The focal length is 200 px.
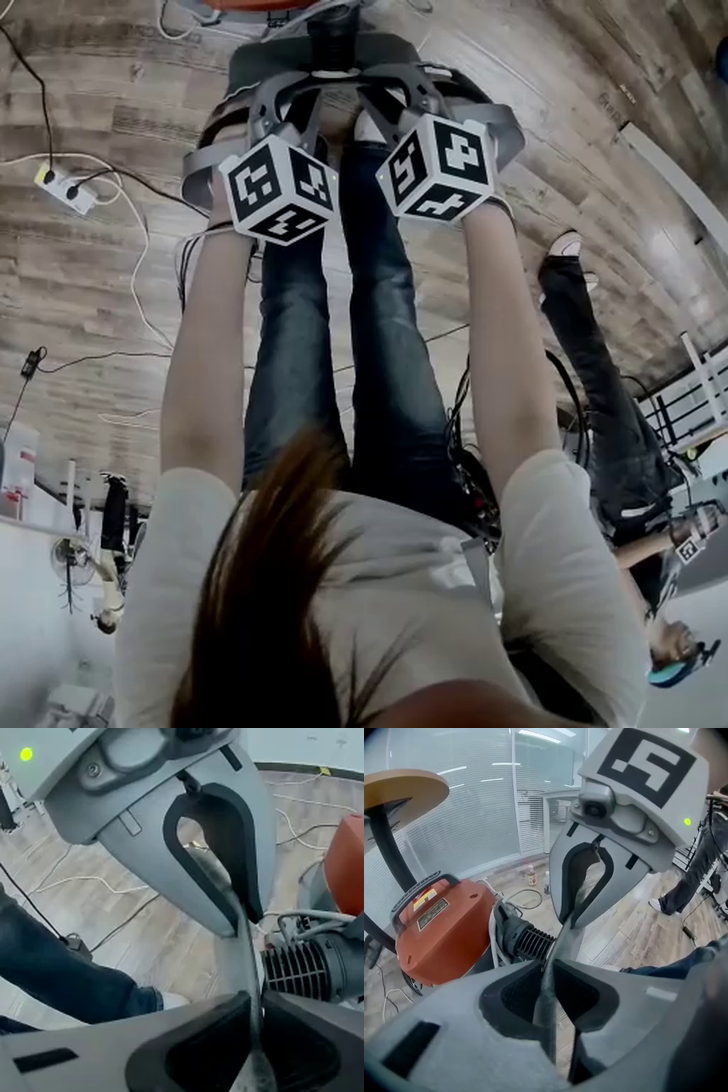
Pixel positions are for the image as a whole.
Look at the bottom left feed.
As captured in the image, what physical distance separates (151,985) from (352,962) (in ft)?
1.88

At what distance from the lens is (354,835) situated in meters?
0.12

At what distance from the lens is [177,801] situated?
9.5cm

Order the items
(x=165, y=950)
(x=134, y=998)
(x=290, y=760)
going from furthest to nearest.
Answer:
(x=290, y=760)
(x=165, y=950)
(x=134, y=998)

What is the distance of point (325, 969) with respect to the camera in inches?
4.41

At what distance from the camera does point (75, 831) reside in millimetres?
88

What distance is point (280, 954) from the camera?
0.14m

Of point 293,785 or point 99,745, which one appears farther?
point 293,785

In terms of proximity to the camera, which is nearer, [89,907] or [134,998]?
[134,998]

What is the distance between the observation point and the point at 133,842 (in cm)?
9.8

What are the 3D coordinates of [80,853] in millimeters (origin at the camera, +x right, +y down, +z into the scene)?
(-654, -336, 1272)

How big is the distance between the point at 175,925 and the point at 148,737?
0.64m

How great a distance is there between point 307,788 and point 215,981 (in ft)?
4.77

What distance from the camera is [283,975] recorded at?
0.12m

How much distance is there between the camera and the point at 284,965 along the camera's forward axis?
5.00 inches

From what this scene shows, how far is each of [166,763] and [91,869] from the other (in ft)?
3.73

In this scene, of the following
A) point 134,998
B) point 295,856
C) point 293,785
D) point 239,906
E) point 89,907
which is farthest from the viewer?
point 293,785

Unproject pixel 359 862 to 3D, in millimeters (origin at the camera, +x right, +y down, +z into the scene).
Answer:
(138, -37, 113)

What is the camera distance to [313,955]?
0.401 ft

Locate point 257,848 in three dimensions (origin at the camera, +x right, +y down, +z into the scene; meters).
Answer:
(0.043, -0.037, 0.109)

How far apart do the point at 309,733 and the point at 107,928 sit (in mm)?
1973

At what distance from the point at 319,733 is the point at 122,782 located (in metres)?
1.97

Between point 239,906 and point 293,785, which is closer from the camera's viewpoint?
point 239,906
